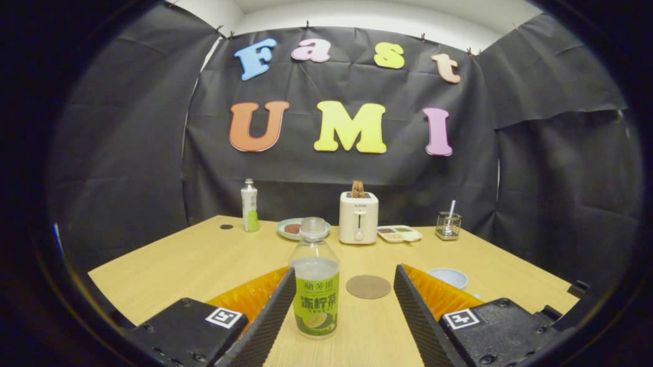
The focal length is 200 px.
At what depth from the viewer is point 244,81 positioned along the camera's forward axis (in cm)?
91.5

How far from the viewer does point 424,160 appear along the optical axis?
0.891m

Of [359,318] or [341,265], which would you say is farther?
[341,265]

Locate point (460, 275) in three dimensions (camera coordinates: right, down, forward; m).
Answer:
(0.206, 0.166, 0.228)

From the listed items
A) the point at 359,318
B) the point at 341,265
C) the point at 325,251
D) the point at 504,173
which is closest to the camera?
the point at 325,251

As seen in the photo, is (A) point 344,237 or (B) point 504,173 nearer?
(A) point 344,237

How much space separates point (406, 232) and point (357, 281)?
403mm

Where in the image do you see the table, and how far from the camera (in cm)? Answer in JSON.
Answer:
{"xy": [194, 266], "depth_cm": 35.6}

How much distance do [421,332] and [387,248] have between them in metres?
0.552

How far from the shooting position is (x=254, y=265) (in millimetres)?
423

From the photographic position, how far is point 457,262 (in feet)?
1.357

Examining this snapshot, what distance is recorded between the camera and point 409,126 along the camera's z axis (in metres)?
0.898

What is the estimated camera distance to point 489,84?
0.806 metres

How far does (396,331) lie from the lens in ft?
0.670

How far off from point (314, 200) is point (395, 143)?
1.615 feet

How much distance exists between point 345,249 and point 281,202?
450 millimetres

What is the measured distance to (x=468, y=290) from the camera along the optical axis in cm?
27.1

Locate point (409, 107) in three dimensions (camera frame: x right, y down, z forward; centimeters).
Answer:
(41.8, -45.8, 90.1)
